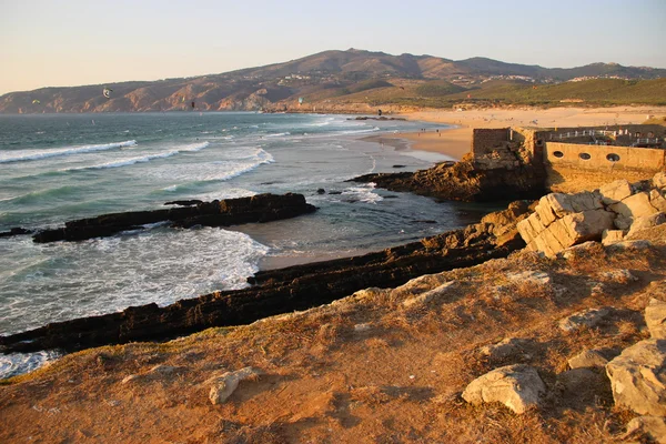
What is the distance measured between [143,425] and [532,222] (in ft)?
37.2

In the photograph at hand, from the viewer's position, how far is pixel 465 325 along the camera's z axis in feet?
25.4

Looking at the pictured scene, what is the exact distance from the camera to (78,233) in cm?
1973

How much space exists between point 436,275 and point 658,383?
4940 millimetres

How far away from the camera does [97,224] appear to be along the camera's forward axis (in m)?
20.4

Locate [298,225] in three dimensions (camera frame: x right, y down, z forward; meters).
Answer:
(-1.42, 0.16, 21.28)

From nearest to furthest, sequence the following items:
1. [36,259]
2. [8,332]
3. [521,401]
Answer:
[521,401], [8,332], [36,259]

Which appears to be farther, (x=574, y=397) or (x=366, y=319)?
(x=366, y=319)

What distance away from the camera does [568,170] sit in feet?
77.5

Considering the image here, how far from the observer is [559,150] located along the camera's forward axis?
24.0 metres

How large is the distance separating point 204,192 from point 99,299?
1567cm

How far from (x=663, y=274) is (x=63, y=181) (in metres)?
33.1

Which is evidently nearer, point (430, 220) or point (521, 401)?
point (521, 401)

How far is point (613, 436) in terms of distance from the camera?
485 centimetres

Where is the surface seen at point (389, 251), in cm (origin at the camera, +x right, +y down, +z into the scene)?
(167, 88, 1564)

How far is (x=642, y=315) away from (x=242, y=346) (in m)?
5.72

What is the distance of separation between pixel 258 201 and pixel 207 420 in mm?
17692

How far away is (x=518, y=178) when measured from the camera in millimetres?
25453

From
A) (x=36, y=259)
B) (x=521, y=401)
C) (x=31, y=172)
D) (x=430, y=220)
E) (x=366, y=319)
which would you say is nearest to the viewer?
(x=521, y=401)

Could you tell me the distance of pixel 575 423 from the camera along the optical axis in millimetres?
5160

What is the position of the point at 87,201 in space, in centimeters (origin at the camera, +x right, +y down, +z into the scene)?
(-1253, -105, 2669)

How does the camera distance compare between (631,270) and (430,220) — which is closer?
(631,270)

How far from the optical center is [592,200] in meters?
13.3
